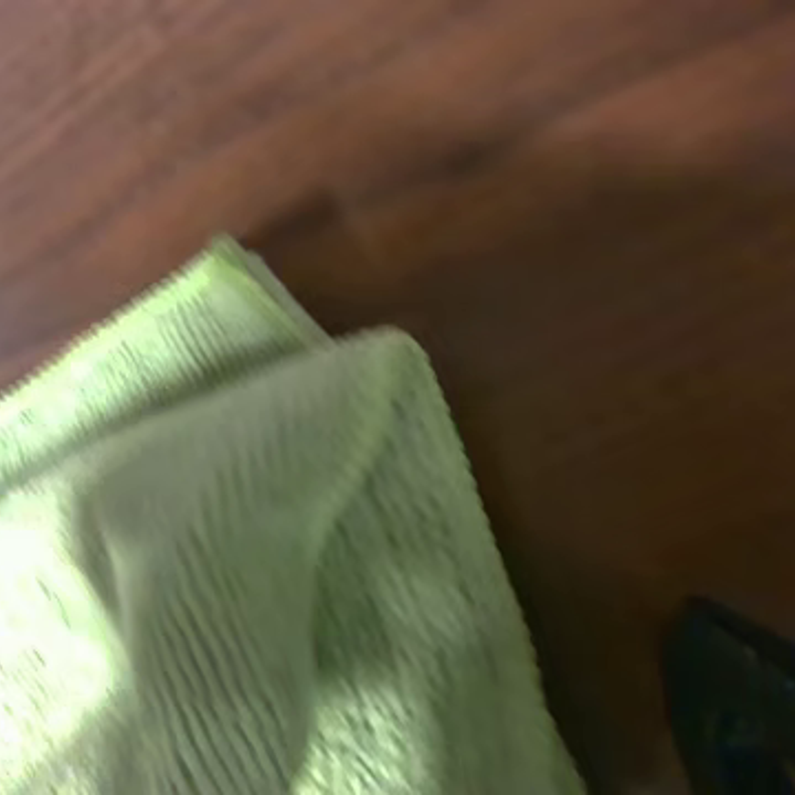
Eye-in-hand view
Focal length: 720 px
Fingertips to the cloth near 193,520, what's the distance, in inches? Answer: 0.9
